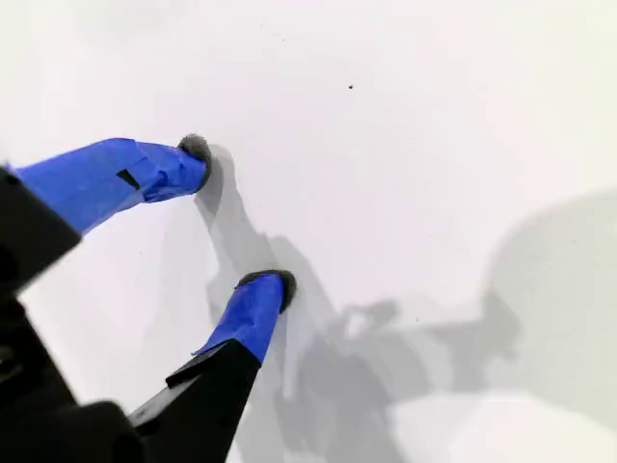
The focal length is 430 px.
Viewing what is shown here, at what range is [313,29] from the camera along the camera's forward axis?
126 millimetres

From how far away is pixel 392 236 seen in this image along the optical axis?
123 millimetres

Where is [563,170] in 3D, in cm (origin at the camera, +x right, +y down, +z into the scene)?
(5.7, -1.4, 9.9)

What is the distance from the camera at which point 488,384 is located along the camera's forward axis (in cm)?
11.9

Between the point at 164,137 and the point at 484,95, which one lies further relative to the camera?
the point at 164,137

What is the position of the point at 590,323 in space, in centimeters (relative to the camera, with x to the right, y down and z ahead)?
(6.5, 2.2, 10.2)

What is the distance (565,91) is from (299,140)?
0.229 feet

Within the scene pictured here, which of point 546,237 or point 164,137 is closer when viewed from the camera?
point 546,237

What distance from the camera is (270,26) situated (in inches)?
5.18

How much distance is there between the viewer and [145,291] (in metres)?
0.18

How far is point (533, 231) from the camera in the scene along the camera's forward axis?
0.10 meters

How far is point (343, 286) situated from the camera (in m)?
0.14

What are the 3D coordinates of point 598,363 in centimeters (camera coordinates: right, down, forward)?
(6.7, 3.1, 10.3)

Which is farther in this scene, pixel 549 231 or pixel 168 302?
pixel 168 302

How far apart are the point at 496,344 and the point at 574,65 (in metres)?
0.07

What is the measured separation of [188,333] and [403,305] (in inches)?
3.56

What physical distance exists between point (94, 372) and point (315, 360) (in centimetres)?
12.3

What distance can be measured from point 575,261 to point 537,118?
0.113 ft

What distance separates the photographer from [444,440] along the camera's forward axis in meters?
0.13

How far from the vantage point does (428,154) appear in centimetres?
11.5

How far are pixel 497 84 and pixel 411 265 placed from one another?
0.05 meters
